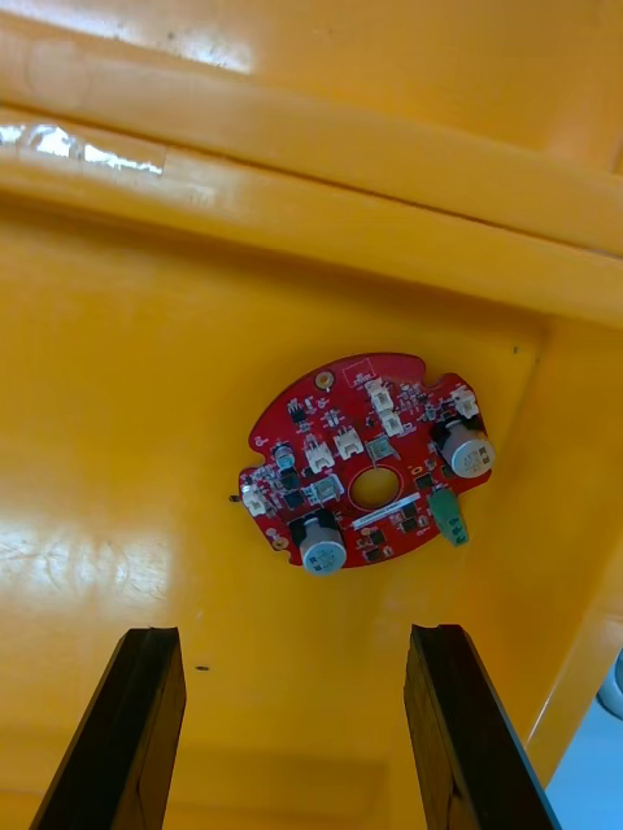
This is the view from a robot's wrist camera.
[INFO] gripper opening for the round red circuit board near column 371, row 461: 9 cm
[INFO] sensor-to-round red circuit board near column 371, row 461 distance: 18 cm
